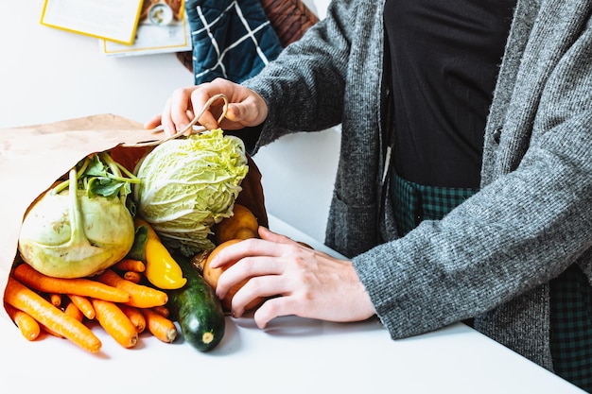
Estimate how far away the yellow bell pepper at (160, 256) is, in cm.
78.6
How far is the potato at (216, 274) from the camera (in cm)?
81.8
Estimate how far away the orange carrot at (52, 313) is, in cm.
73.9
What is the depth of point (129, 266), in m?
0.793
